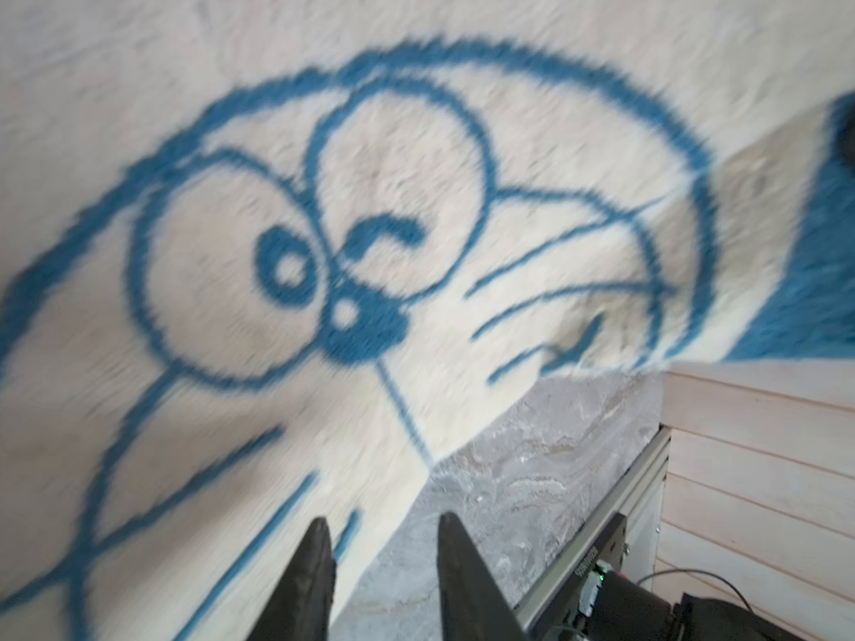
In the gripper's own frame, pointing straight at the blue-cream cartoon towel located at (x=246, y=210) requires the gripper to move up.
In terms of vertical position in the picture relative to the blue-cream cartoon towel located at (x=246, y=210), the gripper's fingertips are further down.
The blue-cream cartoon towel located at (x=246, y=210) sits 7.8 centimeters from the gripper's fingertips.
